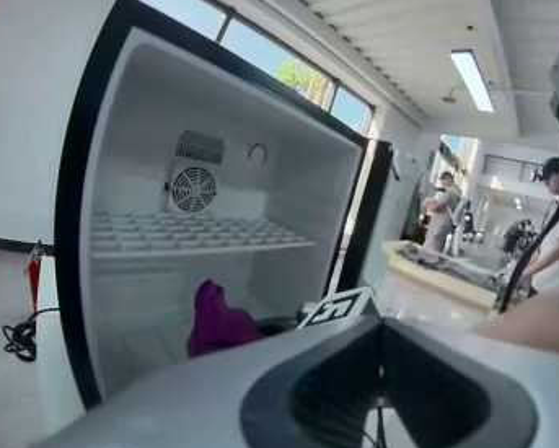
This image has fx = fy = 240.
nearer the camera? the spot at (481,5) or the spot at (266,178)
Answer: the spot at (266,178)
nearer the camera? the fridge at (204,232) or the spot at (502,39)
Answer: the fridge at (204,232)
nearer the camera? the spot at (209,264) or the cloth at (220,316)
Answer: the cloth at (220,316)
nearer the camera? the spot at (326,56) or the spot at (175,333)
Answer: the spot at (175,333)
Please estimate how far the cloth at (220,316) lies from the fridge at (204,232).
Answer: 14.1 cm
